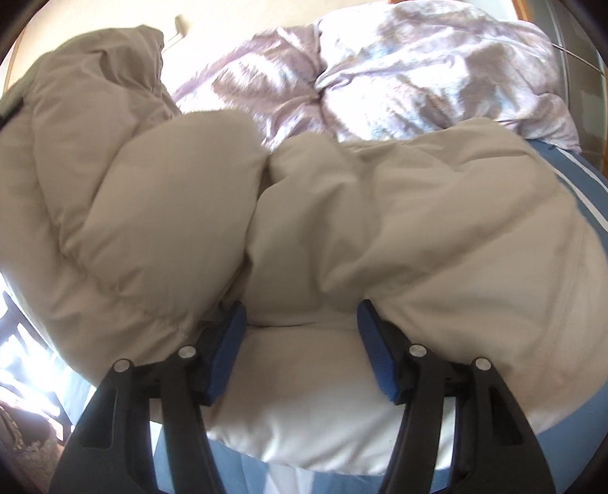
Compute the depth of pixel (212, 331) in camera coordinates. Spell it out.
nine centimetres
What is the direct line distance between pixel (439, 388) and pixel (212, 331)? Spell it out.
nine centimetres
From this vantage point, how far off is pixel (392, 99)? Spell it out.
thirty-one centimetres
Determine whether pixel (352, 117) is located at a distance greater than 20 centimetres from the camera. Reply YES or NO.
YES
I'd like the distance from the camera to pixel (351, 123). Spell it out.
thirty-six centimetres
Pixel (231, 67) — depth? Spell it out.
thirty-eight centimetres
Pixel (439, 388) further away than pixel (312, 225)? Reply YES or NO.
NO
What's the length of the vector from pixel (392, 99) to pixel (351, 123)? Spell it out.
eight centimetres
